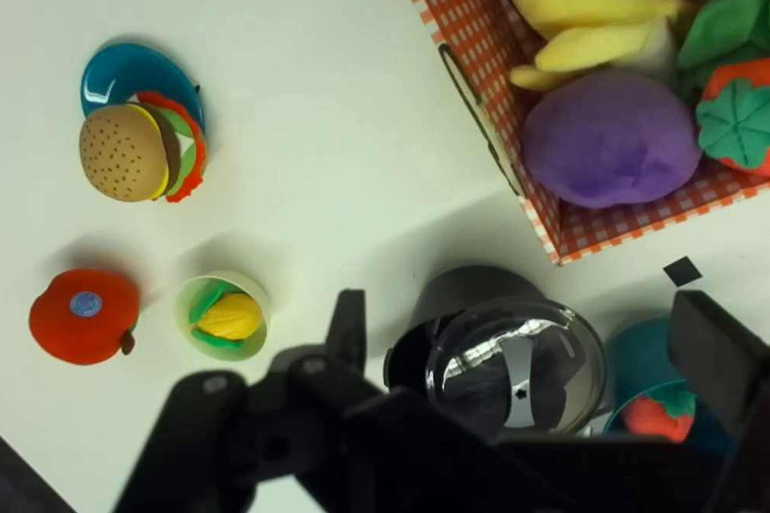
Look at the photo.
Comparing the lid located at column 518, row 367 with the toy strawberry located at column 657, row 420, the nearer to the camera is the lid.
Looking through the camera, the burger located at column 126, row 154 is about 360 millimetres away.
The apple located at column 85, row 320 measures 68 millimetres across.
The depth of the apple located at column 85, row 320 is 440 millimetres.
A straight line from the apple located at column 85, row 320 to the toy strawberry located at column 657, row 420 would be 430 millimetres long.
